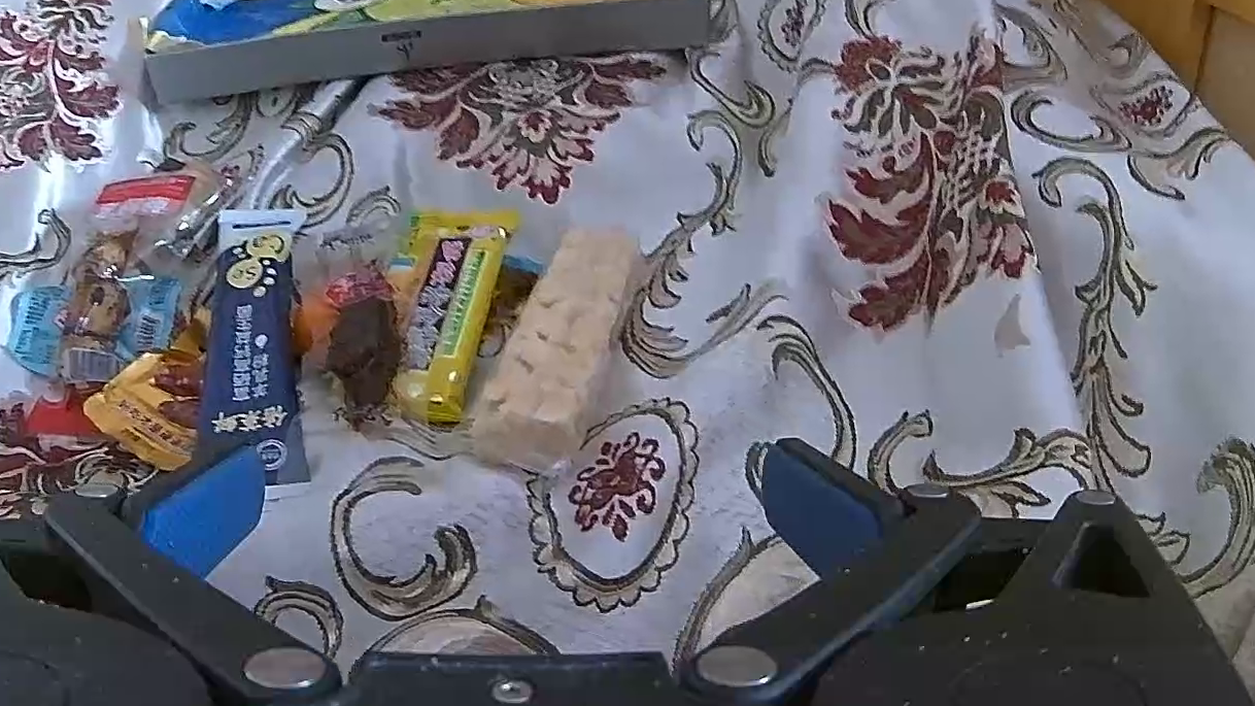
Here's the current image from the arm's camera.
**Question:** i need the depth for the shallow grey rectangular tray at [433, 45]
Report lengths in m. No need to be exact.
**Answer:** Depth: 0.44 m.

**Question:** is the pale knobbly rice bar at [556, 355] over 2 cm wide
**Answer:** Yes

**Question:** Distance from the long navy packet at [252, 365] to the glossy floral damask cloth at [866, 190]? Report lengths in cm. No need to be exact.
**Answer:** Roughly 27 cm in a straight line.

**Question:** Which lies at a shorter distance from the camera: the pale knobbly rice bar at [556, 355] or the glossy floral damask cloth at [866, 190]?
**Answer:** The pale knobbly rice bar is the nearer one.

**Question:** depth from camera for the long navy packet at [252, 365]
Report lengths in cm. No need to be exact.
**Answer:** I'd estimate 29 cm.

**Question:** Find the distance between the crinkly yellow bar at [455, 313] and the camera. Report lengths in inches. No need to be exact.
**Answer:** Depth: 12 in.

